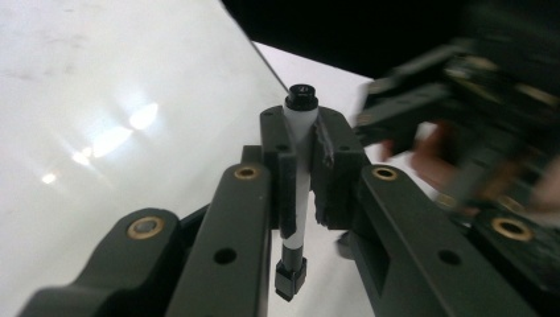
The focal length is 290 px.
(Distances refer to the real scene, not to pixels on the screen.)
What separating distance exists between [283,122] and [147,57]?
15.9cm

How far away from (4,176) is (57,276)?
57 mm

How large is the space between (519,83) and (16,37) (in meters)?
0.26

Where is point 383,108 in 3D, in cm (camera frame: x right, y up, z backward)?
(5.6, 2.7, -15.5)

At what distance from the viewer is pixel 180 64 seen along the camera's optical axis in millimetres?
227

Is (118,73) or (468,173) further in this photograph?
(118,73)

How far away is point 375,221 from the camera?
0.227 ft

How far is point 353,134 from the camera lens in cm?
9.6

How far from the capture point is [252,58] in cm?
28.4

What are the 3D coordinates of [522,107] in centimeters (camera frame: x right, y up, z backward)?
(10.7, 2.3, -12.6)

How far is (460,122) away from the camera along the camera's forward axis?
0.15 m

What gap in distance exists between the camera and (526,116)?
124mm

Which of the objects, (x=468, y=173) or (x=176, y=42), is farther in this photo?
(x=176, y=42)

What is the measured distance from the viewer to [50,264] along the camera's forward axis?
5.63 inches

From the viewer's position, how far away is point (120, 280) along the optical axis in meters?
0.05

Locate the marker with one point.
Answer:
(300, 164)

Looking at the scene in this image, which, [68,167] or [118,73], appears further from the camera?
[118,73]

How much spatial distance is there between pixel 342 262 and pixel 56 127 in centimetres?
22.3
